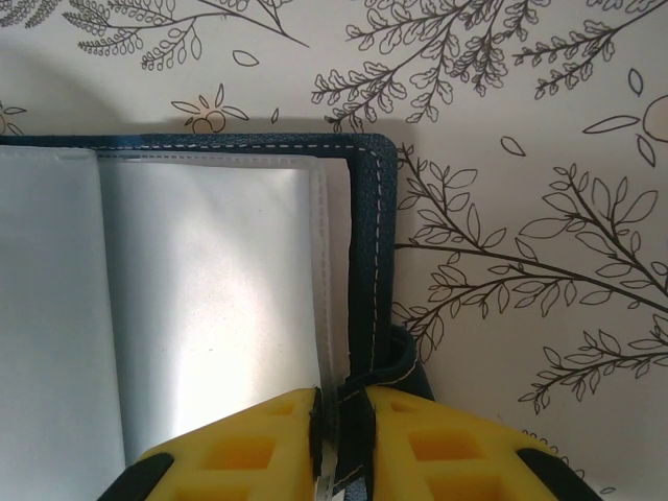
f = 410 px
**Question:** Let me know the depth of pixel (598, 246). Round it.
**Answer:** 8 centimeters

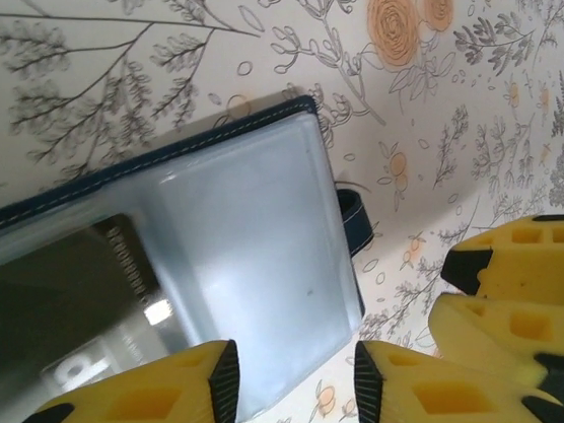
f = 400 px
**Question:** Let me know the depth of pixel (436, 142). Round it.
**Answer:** 21 centimeters

